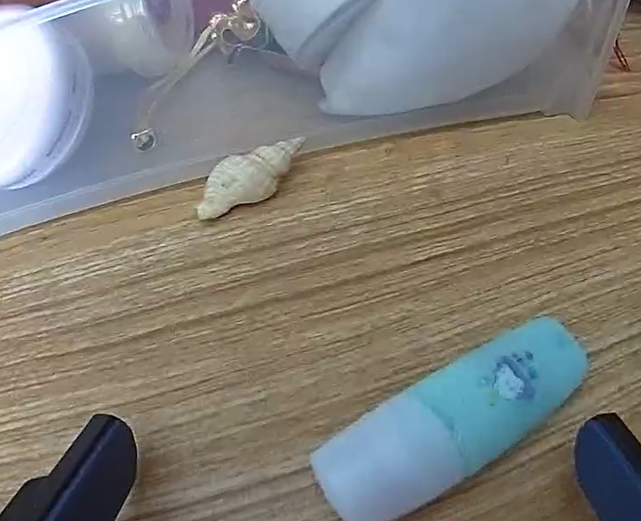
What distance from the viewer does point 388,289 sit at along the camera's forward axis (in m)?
0.151

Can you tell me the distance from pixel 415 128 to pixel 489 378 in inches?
4.02

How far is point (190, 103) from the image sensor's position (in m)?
0.153

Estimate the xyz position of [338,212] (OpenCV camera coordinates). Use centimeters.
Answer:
(0.6, -1.5, 16.9)

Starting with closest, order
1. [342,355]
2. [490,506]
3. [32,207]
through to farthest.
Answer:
[490,506], [342,355], [32,207]

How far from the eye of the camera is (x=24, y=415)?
127 mm

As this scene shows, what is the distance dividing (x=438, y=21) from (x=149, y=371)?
131mm

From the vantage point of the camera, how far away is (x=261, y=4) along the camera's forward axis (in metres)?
0.131

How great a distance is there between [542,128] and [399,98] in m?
0.064

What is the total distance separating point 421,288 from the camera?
0.494ft

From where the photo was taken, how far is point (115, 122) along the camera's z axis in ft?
0.488

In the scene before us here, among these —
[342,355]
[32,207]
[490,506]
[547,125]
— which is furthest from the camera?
[547,125]

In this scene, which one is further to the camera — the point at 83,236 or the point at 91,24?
the point at 83,236

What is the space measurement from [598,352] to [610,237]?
4.6cm

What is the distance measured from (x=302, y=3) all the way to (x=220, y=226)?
72 mm

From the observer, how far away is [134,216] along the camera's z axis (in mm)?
170

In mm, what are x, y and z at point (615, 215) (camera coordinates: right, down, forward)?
(101, -16, 167)

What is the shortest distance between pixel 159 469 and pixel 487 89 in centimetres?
16.1

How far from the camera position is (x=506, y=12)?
0.503 ft

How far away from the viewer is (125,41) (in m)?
0.127

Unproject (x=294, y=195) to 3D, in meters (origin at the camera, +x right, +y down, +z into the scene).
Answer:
(-0.009, -0.021, 0.174)

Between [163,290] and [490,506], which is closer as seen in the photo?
[490,506]

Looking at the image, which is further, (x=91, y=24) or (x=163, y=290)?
(x=163, y=290)
